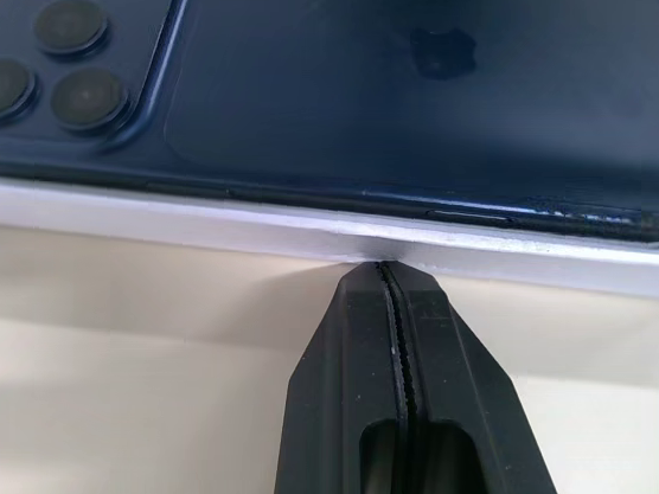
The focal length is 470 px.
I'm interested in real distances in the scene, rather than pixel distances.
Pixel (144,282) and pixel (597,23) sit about 0.115 metres from each other.
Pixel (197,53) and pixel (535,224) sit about 0.074 metres from each other.
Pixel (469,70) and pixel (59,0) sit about 0.086 metres from each other.
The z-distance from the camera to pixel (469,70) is 0.094 metres.
